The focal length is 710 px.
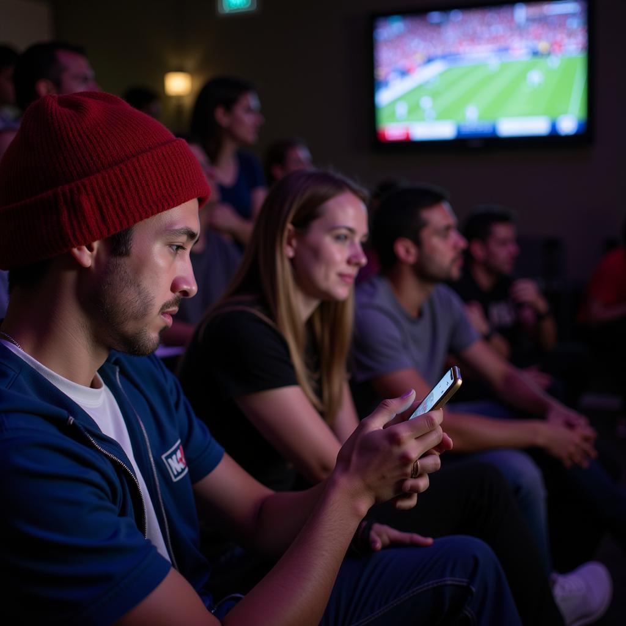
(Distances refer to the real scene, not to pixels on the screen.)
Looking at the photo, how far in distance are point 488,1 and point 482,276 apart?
2.62 meters

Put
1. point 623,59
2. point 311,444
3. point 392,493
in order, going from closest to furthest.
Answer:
point 392,493 < point 311,444 < point 623,59

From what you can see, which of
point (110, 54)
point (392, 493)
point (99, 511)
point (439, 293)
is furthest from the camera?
point (110, 54)

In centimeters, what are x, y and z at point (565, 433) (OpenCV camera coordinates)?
(77, 37, 216)

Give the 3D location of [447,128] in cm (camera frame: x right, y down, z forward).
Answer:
(104, -142, 545)

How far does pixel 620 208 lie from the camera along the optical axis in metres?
5.12

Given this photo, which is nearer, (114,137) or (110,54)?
(114,137)

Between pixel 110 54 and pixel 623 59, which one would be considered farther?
pixel 110 54

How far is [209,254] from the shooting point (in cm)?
276

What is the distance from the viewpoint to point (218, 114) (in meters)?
3.62

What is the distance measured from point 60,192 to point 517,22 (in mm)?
4920

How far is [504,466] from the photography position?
1.99m

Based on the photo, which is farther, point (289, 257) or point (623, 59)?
point (623, 59)

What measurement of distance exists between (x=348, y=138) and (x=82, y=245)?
5.15 m

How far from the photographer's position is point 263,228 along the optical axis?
1.76m

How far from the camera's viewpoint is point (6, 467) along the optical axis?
77 cm

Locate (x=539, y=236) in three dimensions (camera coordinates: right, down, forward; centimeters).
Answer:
(170, -57, 534)

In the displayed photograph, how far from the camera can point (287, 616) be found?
902 mm

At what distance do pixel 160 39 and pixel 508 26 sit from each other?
10.1ft

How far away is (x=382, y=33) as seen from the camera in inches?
215

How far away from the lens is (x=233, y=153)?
373 centimetres

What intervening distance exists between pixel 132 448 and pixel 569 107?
482 cm

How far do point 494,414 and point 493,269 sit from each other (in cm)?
116
